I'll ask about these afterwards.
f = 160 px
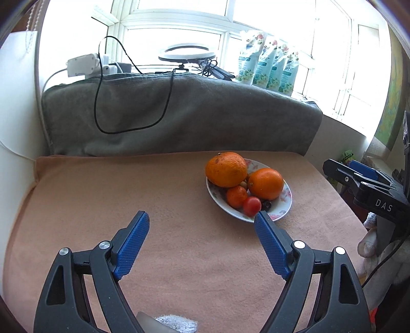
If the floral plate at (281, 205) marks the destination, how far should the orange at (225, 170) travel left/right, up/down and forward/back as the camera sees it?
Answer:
Right: 115 millimeters, down: 67 millimeters, forward: 23 millimeters.
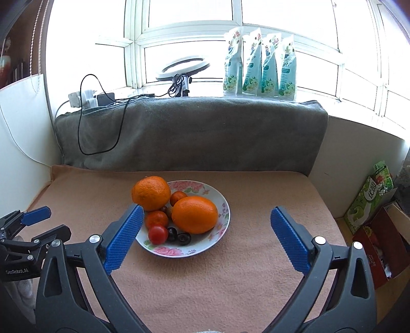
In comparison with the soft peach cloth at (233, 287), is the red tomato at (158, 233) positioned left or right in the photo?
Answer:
Left.
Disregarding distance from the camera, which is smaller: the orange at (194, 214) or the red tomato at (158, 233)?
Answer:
The red tomato.
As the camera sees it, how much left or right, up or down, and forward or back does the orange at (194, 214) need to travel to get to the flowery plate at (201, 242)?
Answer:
Right: 11 millimeters, down: 47 millimeters, back: 2 millimeters.
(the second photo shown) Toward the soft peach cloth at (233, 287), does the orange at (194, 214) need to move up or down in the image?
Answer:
Down.
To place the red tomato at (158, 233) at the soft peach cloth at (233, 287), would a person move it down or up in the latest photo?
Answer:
Down.
